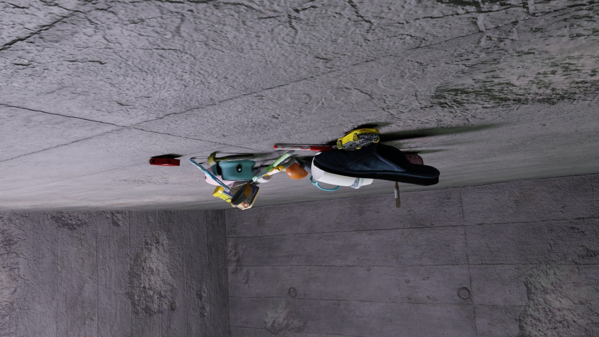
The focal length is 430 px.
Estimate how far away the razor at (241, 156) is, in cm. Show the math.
Opposite edges: (207, 161), (253, 154)
True size across the line of sight ≈ 10.6 cm
Size in the image = sqrt((253 - 207)^2 + (161 - 154)^2) = 47 px
Distance from the camera = focal length * true size / size in the image = 430 * 10.6 / 47 = 97.0 cm
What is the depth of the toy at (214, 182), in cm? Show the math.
Opposite edges: (206, 168), (233, 183)
True size across the line of sight ≈ 8.2 cm
Size in the image = sqrt((233 - 206)^2 + (183 - 168)^2) = 31 px
Distance from the camera = focal length * true size / size in the image = 430 * 8.2 / 31 = 113.7 cm
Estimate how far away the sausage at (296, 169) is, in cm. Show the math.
Opposite edges: (290, 165), (302, 178)
True size across the line of sight ≈ 4.8 cm
Size in the image = sqrt((302 - 290)^2 + (178 - 165)^2) = 18 px
Distance from the camera = focal length * true size / size in the image = 430 * 4.8 / 18 = 114.7 cm
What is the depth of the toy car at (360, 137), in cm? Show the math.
Opposite edges: (336, 142), (379, 135)
True size across the line of sight ≈ 8.1 cm
Size in the image = sqrt((379 - 336)^2 + (142 - 135)^2) = 44 px
Distance from the camera = focal length * true size / size in the image = 430 * 8.1 / 44 = 79.2 cm
